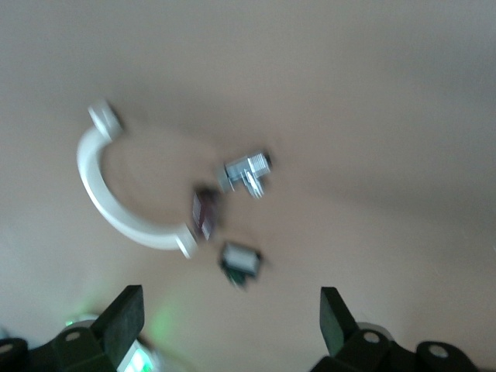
Q: how much further forward from the fingertips to the white curved clamp near (145, 232)
Answer in cm.
A: ~23.2 cm
Q: Which way should the end effector shift to line up with the white curved clamp near (145, 232), left or right?
A: left
